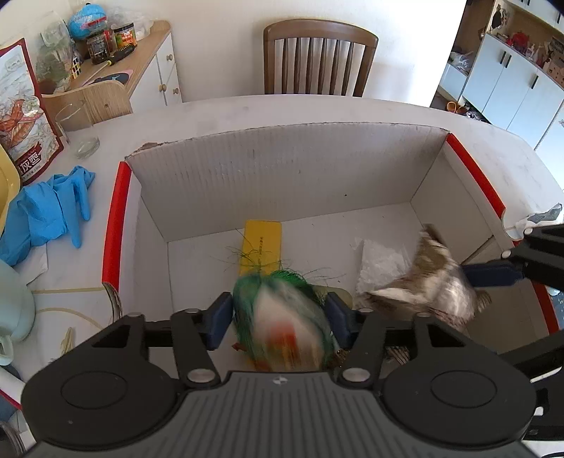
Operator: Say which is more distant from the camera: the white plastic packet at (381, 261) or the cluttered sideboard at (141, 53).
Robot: cluttered sideboard
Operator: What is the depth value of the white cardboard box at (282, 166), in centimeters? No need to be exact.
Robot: 20
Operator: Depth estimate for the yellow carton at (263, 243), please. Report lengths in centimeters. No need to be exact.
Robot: 21
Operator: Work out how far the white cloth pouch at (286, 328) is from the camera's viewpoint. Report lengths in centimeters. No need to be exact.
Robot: 12
